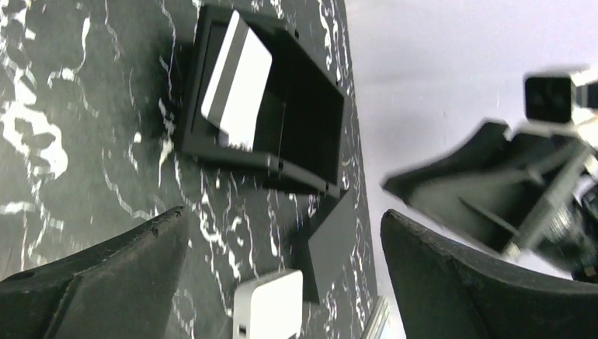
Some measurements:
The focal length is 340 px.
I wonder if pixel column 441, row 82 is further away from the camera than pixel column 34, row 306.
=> Yes
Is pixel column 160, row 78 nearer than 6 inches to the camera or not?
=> No
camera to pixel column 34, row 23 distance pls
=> 7.1 inches
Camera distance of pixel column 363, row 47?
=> 25.0 inches
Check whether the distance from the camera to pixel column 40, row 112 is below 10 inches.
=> Yes
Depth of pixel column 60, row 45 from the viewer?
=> 7.5 inches
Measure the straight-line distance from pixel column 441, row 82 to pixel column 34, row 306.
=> 25.2 inches
